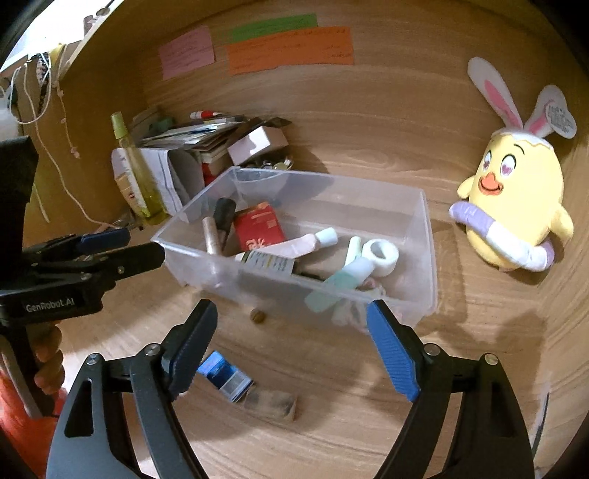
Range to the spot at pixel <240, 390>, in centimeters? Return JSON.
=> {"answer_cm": 15.7}
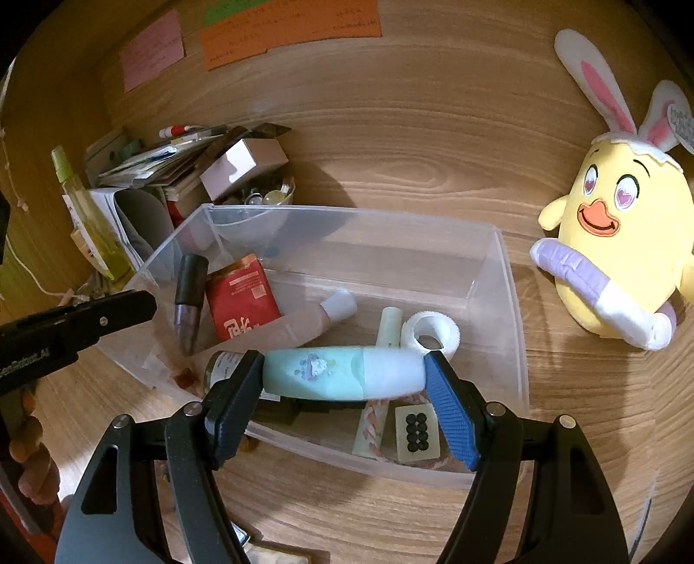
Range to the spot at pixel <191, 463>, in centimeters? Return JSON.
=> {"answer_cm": 5.0}
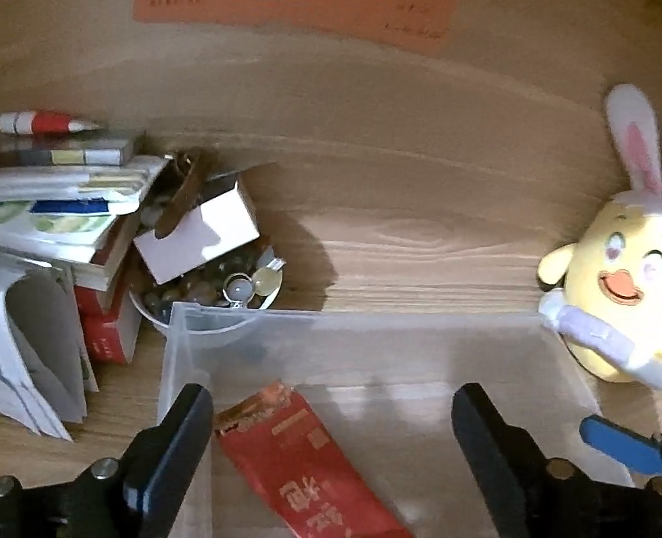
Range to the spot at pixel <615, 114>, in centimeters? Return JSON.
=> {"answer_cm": 26.4}
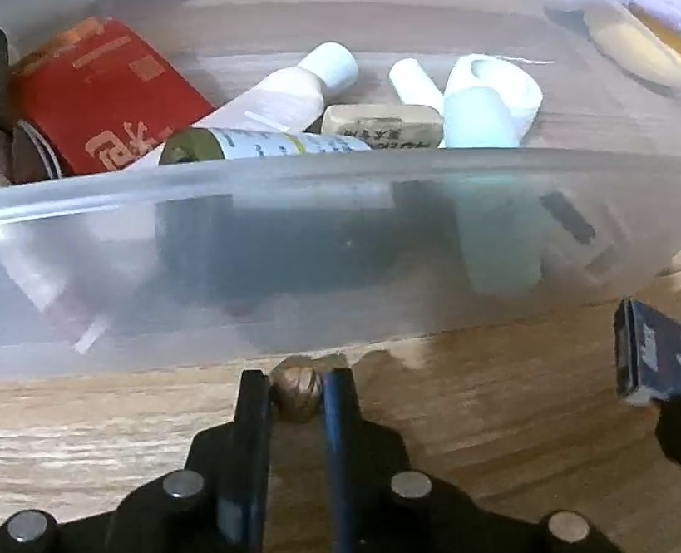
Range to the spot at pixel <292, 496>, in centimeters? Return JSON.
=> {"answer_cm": 12.0}
